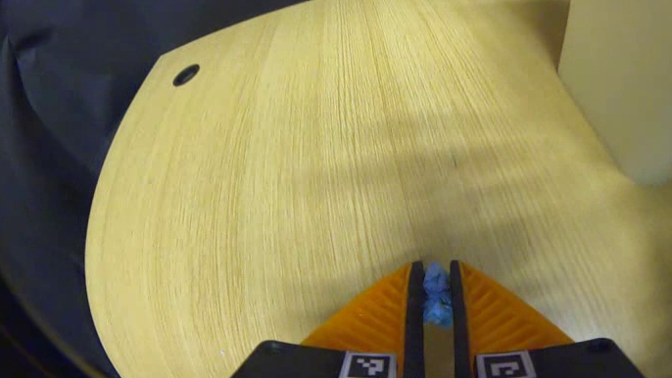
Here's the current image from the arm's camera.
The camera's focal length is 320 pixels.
between the surface at <593, 341> and the surface at <444, 317> which is further from camera
=> The surface at <444, 317> is the farther one.
What's the depth to the surface at <407, 236>? A rough figure will do.
=> I'd say 0.17 metres.
The surface at <285, 246> and the surface at <215, 211>: which of them is farther from the lens?
=> The surface at <215, 211> is further.
